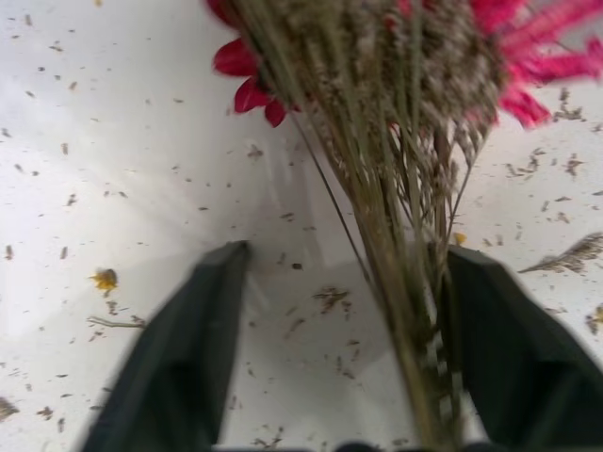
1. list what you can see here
A bunch of dried stems, bright pink-red petals, scattered plant bits, a pale surface and two dark gripper fingers.
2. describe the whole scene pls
A wrist camera looks down at a pale surface littered with small brown plant fragments. A bundle of dried tan stems runs from the top down between two blurry dark gripper fingers, with vivid pink and red petals showing behind its top end. A small yellow-orange flower bit lies off to the left.
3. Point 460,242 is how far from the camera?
In this image, the depth of point 460,242 is roughly 0.110 m.
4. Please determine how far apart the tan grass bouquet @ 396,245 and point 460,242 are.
In the real scene, the tan grass bouquet @ 396,245 and point 460,242 are separated by 0.036 m, point to point.
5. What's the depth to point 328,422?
The depth of point 328,422 is 0.108 m.
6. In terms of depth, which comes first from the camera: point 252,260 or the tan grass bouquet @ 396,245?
Checking point 252,260 against the tan grass bouquet @ 396,245, the one with less depth is the tan grass bouquet @ 396,245.
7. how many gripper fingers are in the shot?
Two fingers
